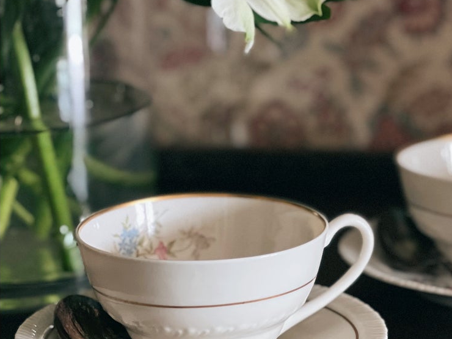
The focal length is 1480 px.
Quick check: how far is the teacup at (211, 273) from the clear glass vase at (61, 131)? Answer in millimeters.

159 millimeters or so.

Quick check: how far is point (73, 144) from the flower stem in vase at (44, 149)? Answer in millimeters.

16 millimeters or so.

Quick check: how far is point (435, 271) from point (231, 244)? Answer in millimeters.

131 millimeters or so.

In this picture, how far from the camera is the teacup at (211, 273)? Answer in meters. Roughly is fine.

The teacup at (211, 273) sits about 0.59 meters away.

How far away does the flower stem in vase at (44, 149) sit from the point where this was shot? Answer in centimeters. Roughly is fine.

About 71 centimeters.

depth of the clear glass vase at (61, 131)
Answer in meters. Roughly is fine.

Roughly 0.71 meters.

